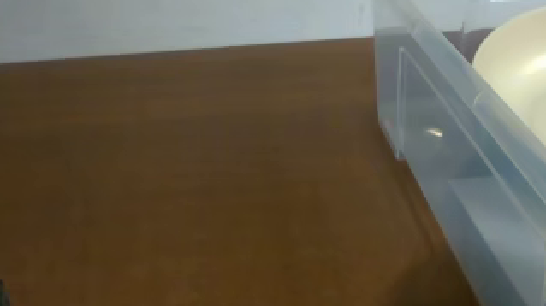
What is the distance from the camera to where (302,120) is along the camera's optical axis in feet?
1.579

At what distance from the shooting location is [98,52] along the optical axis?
615mm

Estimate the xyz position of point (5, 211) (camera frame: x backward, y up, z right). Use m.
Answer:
(-0.399, -0.040, -0.188)

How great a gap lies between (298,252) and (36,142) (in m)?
0.257

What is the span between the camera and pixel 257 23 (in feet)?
2.001

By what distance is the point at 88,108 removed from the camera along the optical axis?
517 mm

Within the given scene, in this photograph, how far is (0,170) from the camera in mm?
442

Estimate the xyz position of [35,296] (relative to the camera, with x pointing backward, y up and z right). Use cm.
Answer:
(-33.2, -8.3, -13.8)

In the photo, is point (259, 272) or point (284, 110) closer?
point (259, 272)

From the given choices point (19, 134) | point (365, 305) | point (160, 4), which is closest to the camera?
point (365, 305)

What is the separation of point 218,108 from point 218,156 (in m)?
0.077

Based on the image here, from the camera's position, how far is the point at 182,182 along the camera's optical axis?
0.417 m

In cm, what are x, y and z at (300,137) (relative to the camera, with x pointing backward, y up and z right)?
(-45.8, 1.3, 2.3)

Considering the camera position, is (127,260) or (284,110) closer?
(127,260)

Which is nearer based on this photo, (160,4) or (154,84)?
(154,84)

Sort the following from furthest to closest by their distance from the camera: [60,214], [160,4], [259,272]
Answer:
1. [160,4]
2. [60,214]
3. [259,272]

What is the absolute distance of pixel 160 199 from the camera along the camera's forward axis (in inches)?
15.79

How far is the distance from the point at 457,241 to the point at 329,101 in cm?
20.0

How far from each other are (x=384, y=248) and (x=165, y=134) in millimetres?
216

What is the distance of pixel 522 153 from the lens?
0.652 ft

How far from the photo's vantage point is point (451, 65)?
258 mm

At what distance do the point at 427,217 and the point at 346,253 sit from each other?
6.4 cm

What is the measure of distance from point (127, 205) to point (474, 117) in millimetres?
255
